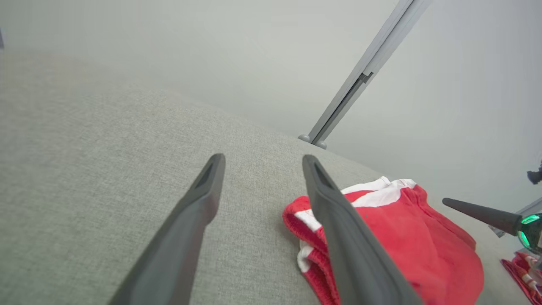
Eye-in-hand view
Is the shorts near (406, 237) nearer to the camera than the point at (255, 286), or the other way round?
The point at (255, 286).
